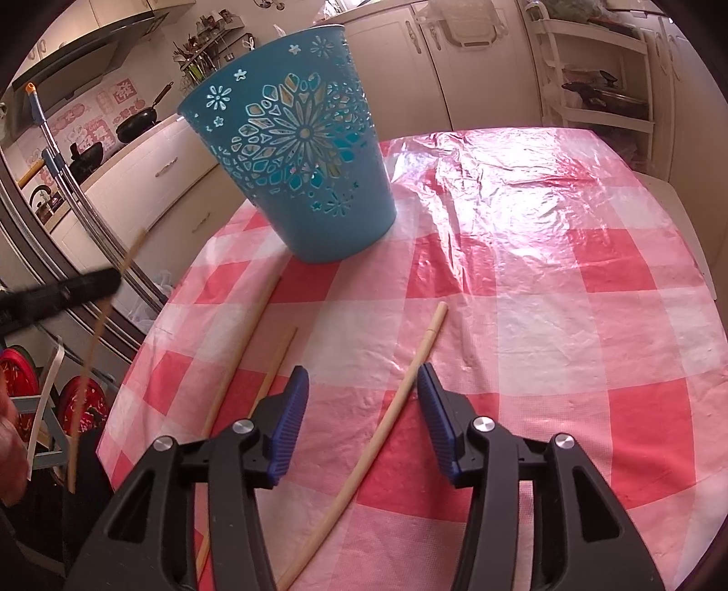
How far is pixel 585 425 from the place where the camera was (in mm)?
81

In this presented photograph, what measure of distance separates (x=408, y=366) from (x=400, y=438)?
37 mm

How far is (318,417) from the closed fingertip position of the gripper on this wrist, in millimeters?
33

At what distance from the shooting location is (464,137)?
28.2 centimetres

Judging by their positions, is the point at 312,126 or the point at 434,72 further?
the point at 434,72

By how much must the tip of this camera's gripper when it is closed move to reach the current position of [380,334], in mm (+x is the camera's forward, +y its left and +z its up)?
(25, -8, 19)

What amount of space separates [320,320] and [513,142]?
0.284 meters

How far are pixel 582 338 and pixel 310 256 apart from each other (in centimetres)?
19.0

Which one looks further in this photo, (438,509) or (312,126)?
(312,126)

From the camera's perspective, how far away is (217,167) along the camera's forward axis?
3.879 feet

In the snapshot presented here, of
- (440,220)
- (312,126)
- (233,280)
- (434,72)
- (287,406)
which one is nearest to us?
(287,406)

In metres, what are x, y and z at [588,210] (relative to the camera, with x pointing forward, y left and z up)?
(0.150, -0.167, 0.070)

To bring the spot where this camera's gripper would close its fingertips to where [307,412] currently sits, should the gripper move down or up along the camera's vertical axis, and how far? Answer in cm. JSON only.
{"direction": "down", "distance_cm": 2.0}

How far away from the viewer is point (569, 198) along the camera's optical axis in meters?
0.165

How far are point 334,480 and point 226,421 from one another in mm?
83

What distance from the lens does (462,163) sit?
0.799 ft

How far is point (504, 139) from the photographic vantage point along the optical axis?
0.826 feet

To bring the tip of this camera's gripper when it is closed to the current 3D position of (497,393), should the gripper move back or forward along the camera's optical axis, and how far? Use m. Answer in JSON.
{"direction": "back", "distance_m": 0.020}

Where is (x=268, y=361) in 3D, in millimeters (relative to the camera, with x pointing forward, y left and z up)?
(170, 61, -37)

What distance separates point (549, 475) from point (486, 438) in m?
0.024

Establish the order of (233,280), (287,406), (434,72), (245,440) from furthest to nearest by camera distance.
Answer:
(434,72), (233,280), (287,406), (245,440)

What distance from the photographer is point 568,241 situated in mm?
143

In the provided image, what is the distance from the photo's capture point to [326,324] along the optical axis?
0.173 meters

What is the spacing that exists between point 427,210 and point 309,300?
0.380ft

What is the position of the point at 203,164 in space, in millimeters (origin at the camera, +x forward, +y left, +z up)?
(1081, 788, 682)

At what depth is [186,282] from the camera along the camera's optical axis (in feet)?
0.951
